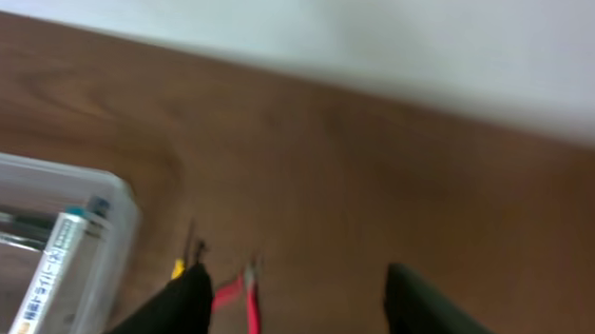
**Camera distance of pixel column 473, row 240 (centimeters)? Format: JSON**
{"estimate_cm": 46.9}

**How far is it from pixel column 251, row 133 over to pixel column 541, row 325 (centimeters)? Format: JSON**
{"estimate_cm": 45.9}

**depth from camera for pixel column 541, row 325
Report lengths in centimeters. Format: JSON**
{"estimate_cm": 44.1}

